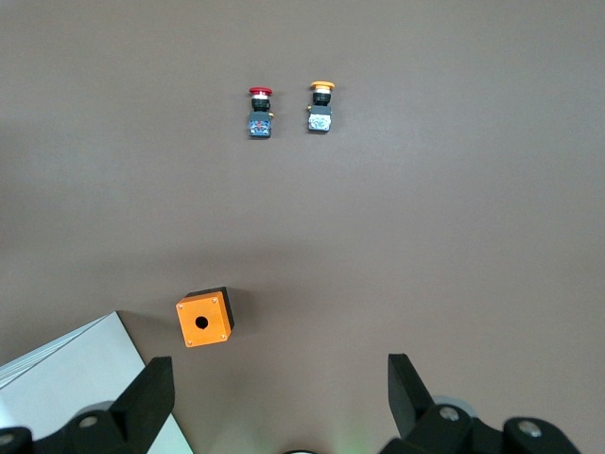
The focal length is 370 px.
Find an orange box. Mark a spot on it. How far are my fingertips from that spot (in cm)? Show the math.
Where the fingertips would meet: at (280, 361), depth ≈ 16.4 cm
Orange box: at (204, 311), depth ≈ 60.2 cm
Forward = object depth - fingertip depth = 60.2 - 16.4 = 43.8 cm
Right of the fingertips ≈ -15.4 cm
Down from the fingertips ≈ 7.7 cm
Distance = √(forward² + right² + down²) = √(43.8² + (-15.4)² + 7.7²) = 47.1 cm
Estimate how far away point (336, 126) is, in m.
0.62
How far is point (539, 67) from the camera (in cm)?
60.9
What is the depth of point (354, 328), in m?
0.67
